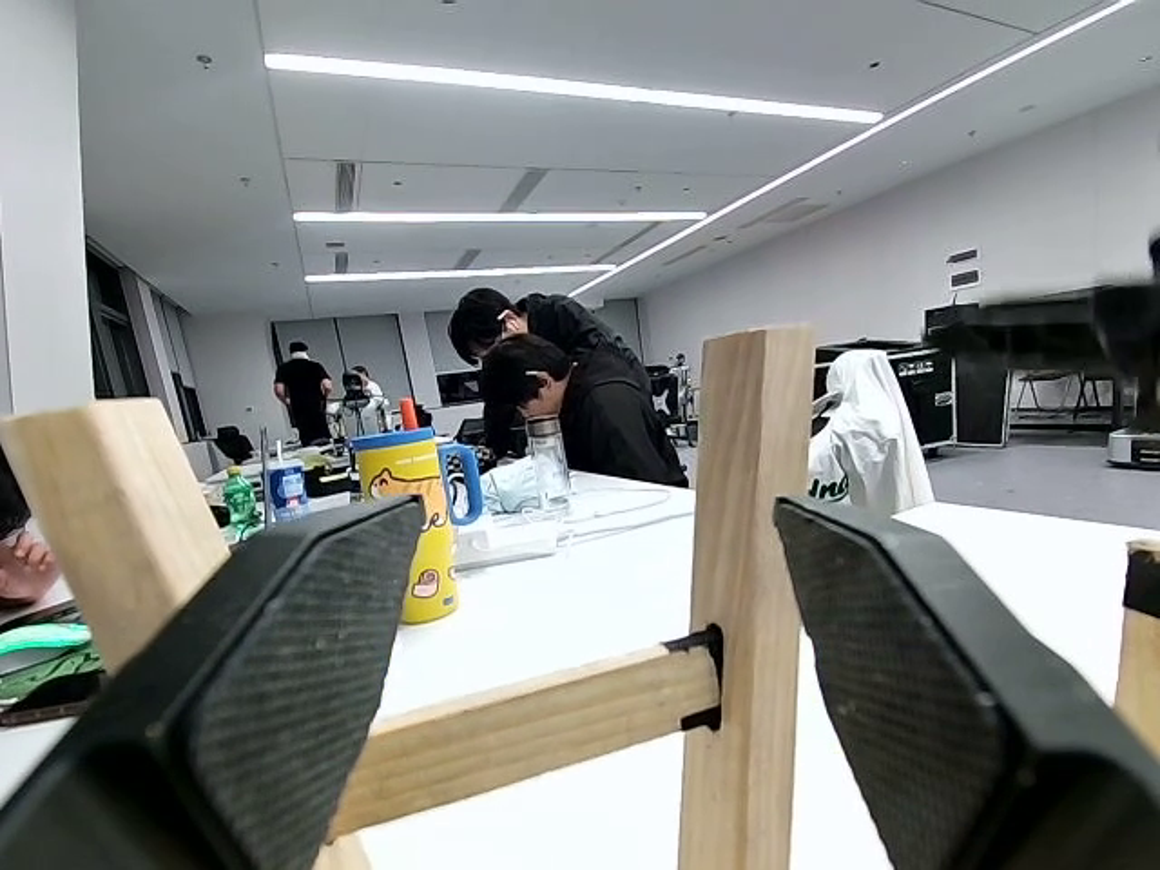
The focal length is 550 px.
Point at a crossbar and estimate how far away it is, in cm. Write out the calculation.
Position in the image: (528, 725)
Opposite edges: (511, 688), (536, 775)
Size in pixels = √((536 - 511)² + (775 - 688)²) = 91 px
Real size ≈ 2.4 cm
Distance from the camera = focal length × real size / size in pixels = 550 × 2.4 / 91 = 14.5 cm
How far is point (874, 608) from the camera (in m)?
0.068
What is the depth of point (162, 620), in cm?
11.6
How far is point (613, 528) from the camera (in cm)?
85.0
